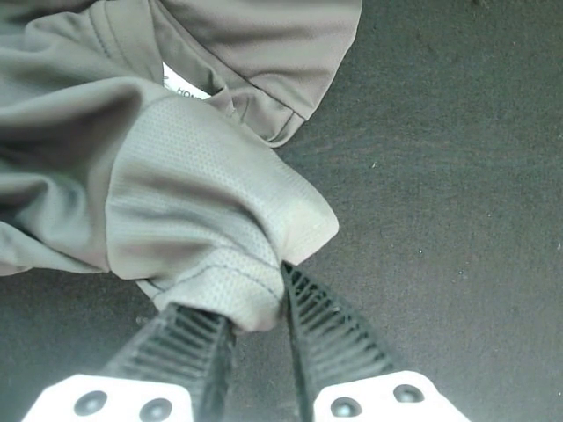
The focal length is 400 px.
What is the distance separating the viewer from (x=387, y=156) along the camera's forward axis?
25.2 cm

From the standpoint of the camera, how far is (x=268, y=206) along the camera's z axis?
11.6 centimetres

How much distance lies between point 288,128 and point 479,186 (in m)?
0.139

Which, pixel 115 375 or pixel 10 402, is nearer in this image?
pixel 115 375

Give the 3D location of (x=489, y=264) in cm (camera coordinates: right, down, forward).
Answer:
(13.5, 3.6, 26.9)

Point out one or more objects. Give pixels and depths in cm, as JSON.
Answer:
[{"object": "half-hidden white tag", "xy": [186, 85], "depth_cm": 19.3}]

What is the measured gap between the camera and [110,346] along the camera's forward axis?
0.229m

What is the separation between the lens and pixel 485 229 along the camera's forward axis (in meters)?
0.267

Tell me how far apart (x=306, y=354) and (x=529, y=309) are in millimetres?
250

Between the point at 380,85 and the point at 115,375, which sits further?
the point at 380,85

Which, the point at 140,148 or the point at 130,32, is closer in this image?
the point at 140,148

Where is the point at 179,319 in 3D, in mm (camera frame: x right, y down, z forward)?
(-27, 26, 97)

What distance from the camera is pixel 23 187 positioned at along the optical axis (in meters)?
0.138

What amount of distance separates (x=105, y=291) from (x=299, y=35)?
0.175 m

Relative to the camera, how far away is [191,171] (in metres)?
0.114

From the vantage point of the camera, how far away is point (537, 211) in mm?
273

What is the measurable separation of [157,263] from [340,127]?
6.30 inches

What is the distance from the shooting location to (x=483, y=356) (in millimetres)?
272
